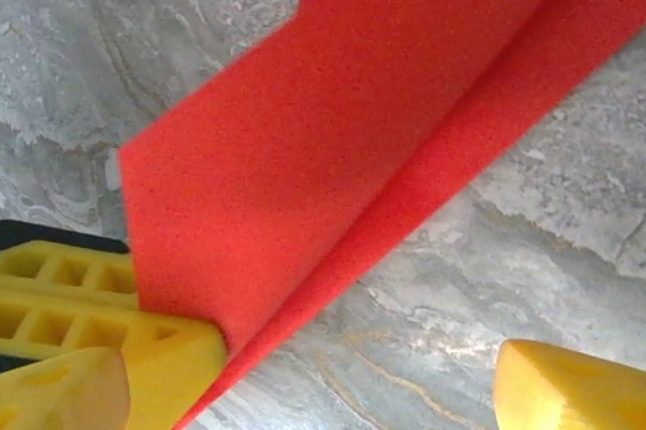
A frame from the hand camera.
**Determine the lateral and vertical displacement of the end effector required to align it with the red paper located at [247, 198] in the tool frame.**
1.3 centimetres left, then 1.3 centimetres up.

**how far ahead along the gripper direction is the red paper**
About 3.4 centimetres.

